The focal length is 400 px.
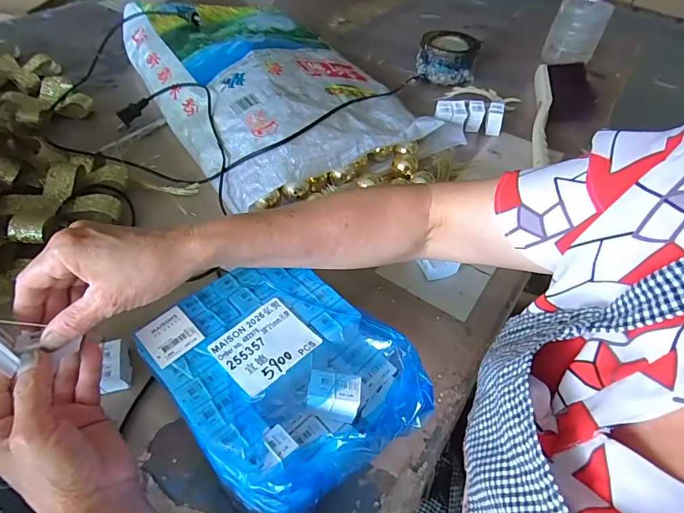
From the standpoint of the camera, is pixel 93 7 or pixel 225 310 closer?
pixel 225 310

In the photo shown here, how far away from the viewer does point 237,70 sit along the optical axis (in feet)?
1.998

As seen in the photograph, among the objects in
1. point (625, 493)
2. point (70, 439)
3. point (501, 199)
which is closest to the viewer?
point (625, 493)

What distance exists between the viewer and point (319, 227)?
1.034 ft

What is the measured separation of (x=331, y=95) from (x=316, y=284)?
0.378m

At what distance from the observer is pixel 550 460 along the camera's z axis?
21.4 centimetres

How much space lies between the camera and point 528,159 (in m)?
0.653

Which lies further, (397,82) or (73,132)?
(397,82)

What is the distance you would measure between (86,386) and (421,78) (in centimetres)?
79.4

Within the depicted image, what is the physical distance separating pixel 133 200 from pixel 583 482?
55.6 centimetres

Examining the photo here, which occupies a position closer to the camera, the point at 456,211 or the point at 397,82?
the point at 456,211

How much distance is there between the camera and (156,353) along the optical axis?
30.3 cm

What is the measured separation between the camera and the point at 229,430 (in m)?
0.270

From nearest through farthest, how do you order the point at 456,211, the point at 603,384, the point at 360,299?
the point at 603,384 < the point at 456,211 < the point at 360,299

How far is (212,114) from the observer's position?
569mm

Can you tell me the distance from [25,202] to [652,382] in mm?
588

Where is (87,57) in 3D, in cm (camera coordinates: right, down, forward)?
(-54.3, -42.5, 83.0)

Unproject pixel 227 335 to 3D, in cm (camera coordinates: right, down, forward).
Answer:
(-9.2, 6.3, 31.7)

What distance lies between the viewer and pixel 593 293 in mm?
257

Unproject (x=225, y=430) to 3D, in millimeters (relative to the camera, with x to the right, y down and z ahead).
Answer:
(-80, 118, 269)

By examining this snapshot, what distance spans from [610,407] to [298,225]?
221 mm

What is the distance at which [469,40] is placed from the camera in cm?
83.1

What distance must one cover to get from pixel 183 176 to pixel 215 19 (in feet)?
1.358
